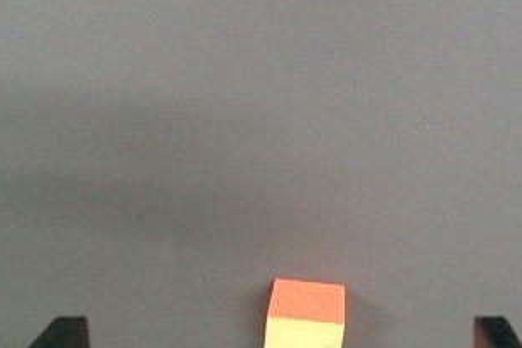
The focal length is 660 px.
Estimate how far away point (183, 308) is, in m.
0.565
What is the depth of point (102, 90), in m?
0.524
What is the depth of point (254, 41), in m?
0.509
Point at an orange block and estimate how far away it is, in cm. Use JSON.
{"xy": [306, 333], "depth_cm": 50.1}
